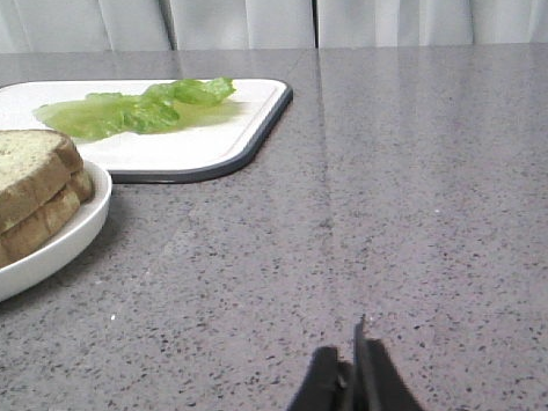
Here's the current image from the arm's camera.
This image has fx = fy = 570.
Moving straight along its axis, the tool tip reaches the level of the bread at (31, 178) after 19.2 centimeters.
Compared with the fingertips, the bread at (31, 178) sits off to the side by 16.6 centimeters left.
